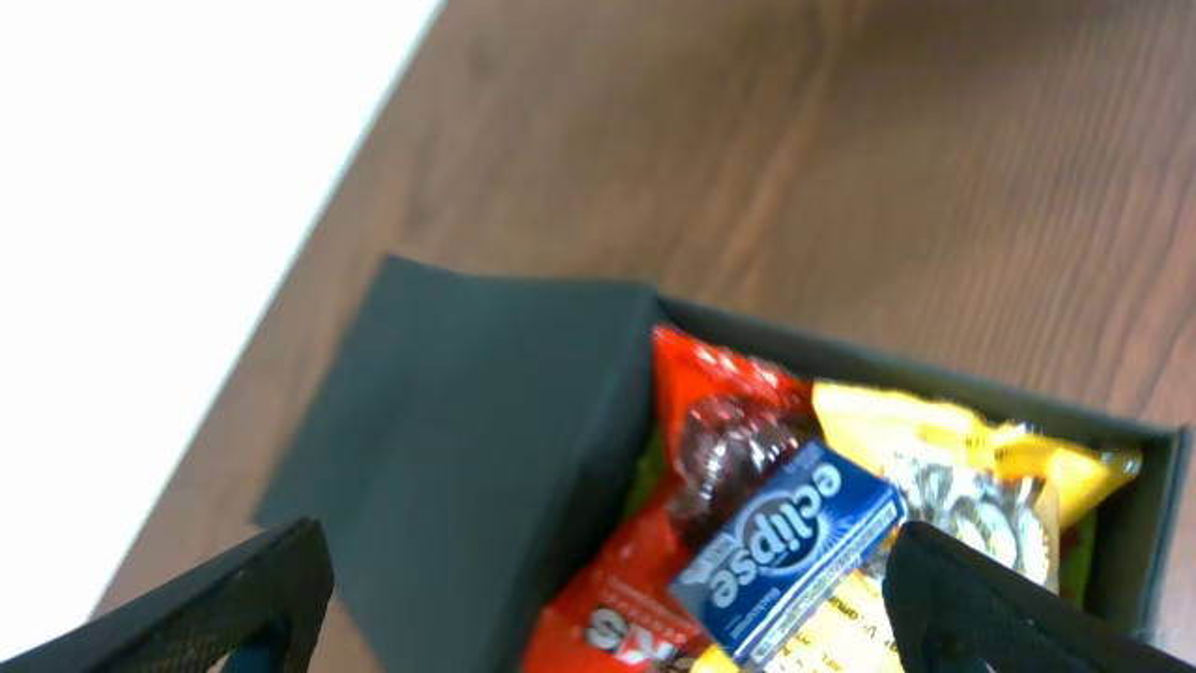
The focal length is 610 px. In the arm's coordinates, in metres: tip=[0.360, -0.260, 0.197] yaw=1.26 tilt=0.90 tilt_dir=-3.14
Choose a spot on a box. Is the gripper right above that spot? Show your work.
Box: at (458, 464)
Going straight down, the gripper lands at: (729, 569)
Offset right in the picture ≈ -0.137 m
Offset up in the picture ≈ 0.050 m
Picture right, in the arm's axes = (cos(yaw), sin(yaw)) = (cos(1.26), sin(1.26)) = (0.306, 0.952)
Picture up, in the arm's axes = (-sin(yaw), cos(yaw)) = (-0.952, 0.306)
Move = offset right × picture right + offset up × picture up = -0.137 × (0.306, 0.952) + 0.050 × (-0.952, 0.306) = (-0.090, -0.115) m
Goal = tip + move = (0.360, -0.260) + (-0.090, -0.115) = (0.270, -0.375) m
Distance to move = √((-0.090)² + (-0.115)²) = 0.146 m
Lined up (within 0.02 m)? 0.146 ≥ 0.02, so no
